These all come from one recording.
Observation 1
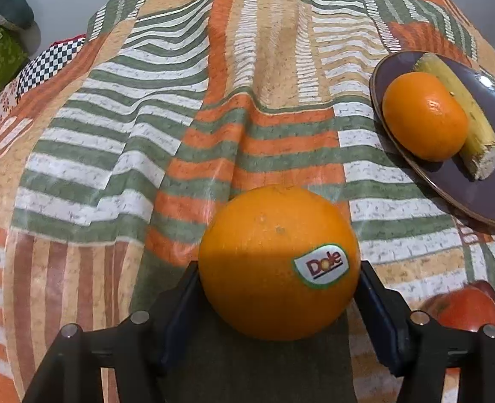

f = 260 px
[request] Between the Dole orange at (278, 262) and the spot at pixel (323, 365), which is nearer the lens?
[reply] the Dole orange at (278, 262)
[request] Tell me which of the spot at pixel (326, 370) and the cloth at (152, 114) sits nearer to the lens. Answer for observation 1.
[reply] the spot at pixel (326, 370)
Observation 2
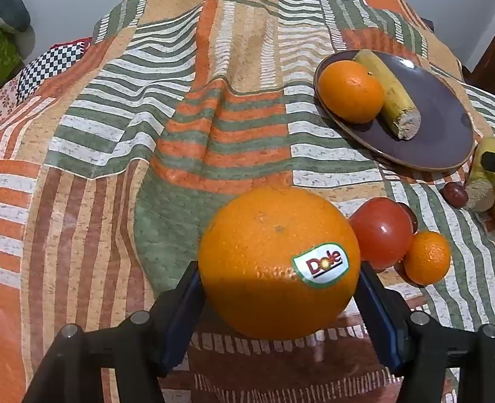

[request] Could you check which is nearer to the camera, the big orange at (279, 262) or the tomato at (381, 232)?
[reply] the big orange
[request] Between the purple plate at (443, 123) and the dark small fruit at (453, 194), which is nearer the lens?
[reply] the dark small fruit
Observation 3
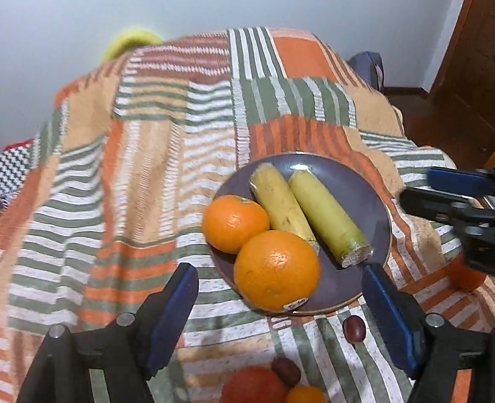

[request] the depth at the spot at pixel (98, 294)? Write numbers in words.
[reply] twenty-two centimetres
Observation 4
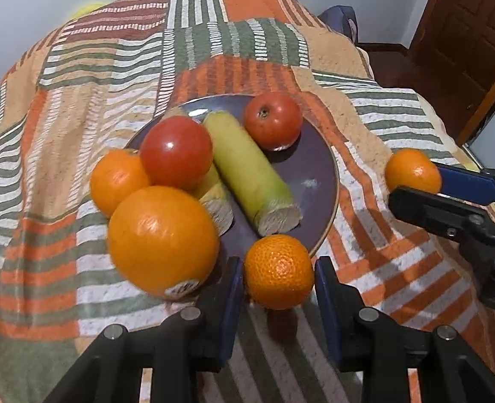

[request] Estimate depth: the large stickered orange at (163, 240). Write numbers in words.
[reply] twelve centimetres
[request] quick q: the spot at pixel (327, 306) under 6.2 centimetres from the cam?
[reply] no
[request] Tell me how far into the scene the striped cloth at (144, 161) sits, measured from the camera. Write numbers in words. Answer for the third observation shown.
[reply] thirty-one centimetres
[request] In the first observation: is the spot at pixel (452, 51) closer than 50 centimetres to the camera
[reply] yes
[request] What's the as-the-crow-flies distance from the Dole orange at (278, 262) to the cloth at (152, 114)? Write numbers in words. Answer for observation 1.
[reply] thirteen centimetres
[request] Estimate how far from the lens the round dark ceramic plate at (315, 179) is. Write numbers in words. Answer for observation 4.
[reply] twenty centimetres
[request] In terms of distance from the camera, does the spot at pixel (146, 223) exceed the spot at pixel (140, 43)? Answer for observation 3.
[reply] no
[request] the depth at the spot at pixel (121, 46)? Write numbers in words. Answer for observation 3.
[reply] ninety-two centimetres
